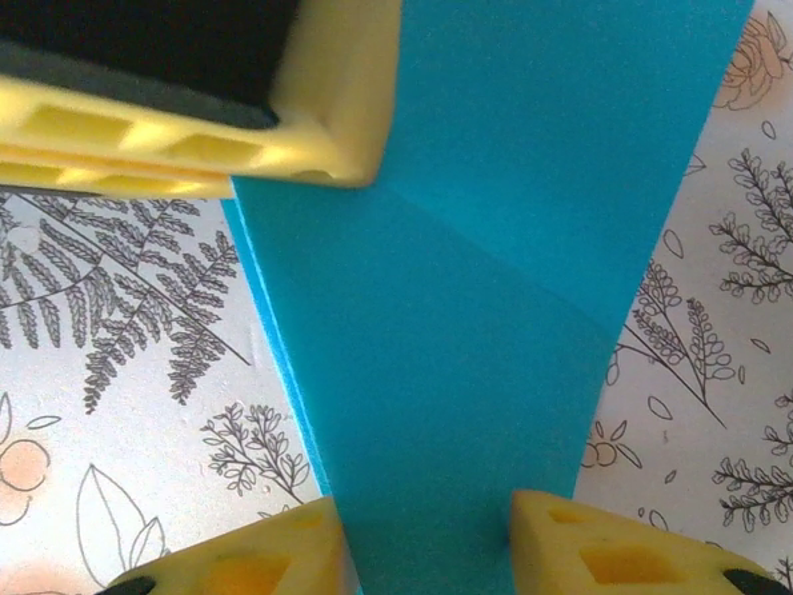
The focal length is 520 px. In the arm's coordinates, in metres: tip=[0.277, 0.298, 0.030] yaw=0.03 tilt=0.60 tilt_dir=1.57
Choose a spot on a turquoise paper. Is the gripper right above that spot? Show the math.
Turquoise paper: pixel (443, 306)
Going straight down, the gripper lands at: (436, 518)
Offset right in the image: about 0.001 m
Offset up in the image: about 0.036 m
Image right, in the arm's axes = (cos(yaw), sin(yaw)) = (cos(0.03), sin(0.03)) = (1.000, 0.030)
Image up, in the arm's axes = (-sin(yaw), cos(yaw)) = (-0.030, 1.000)
Move = offset right * image right + offset up * image up = 0.001 * (1.000, 0.030) + 0.036 * (-0.030, 1.000) = (0.000, 0.036) m
Target = tip + move = (0.277, 0.298) + (0.000, 0.036) = (0.277, 0.334) m
Distance to move = sqrt(0.000^2 + 0.036^2) = 0.036 m
Lined up (within 0.02 m)? 0.036 >= 0.02, so no
